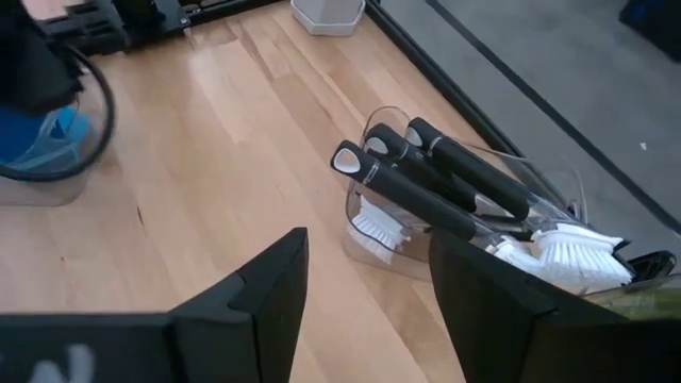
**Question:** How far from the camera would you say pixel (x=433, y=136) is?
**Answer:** 39.5 centimeters

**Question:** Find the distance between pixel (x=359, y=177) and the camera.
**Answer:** 34.7 centimeters

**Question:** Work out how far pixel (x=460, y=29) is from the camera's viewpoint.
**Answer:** 199.0 centimeters

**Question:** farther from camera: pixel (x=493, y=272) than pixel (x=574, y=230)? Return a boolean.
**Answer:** false

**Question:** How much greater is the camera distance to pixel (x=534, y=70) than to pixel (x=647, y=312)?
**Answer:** 159.2 centimeters

